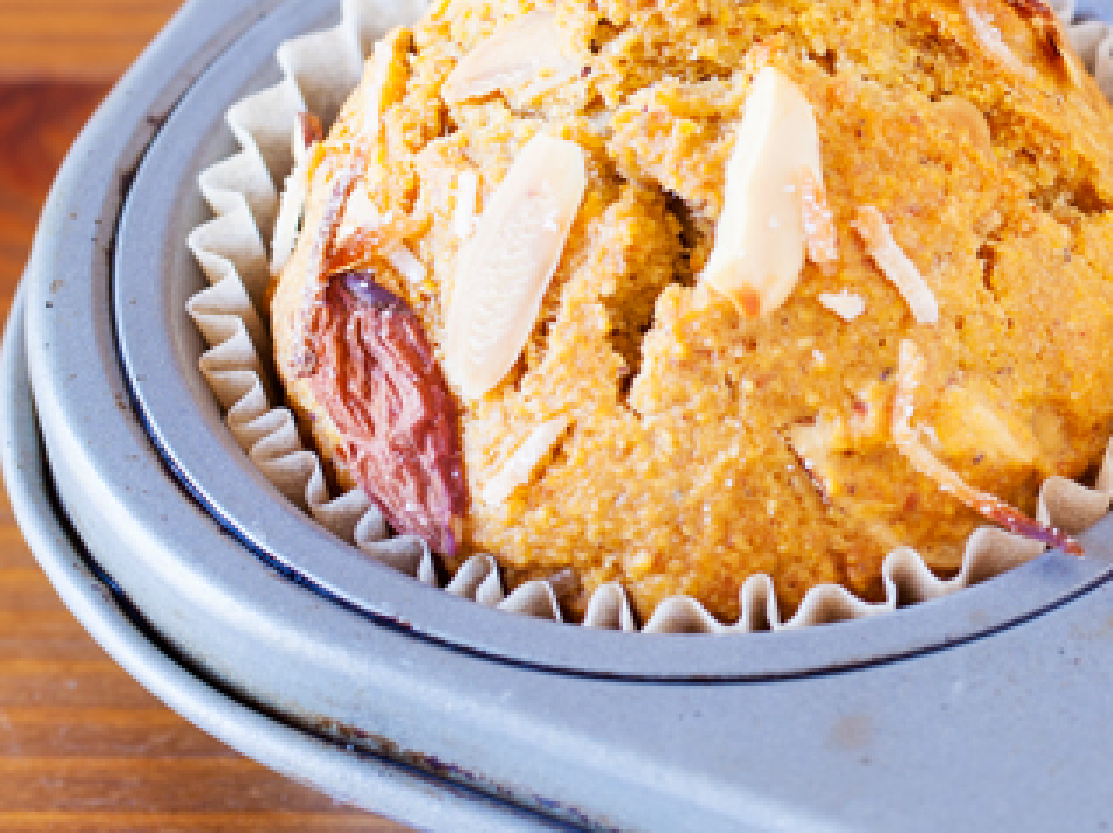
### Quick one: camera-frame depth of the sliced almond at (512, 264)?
Approx. 32.5 centimeters

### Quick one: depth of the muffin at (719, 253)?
Approx. 32.3 centimeters

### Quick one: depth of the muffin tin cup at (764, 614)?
Approx. 32.1 centimeters

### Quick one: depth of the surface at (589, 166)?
Approx. 32.8 centimeters

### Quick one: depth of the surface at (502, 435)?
Approx. 32.3 centimeters

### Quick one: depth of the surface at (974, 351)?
Approx. 32.6 centimeters

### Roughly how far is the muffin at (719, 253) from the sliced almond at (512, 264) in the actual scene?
Approx. 1.4 centimeters

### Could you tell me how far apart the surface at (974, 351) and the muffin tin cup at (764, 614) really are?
Approx. 2.2 centimeters

